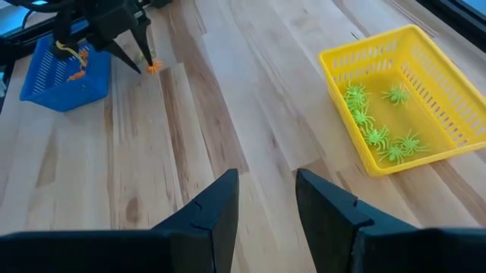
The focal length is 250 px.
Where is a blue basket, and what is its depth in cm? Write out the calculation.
Position in the image: (61, 95)
Endpoints: (30, 64), (108, 87)
Span in the image = sqrt((108 - 30)**2 + (87 - 64)**2) = 81 px
Physical span ~ 12.9 cm
Distance = focal length * physical span / span in the image = 250 * 12.9 / 81 = 39.8 cm
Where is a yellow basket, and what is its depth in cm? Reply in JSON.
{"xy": [396, 58], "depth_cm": 29.6}
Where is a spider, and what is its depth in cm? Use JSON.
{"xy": [397, 94], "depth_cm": 29.2}
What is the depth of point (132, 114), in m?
0.381
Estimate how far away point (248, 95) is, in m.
0.348
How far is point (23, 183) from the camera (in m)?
0.361
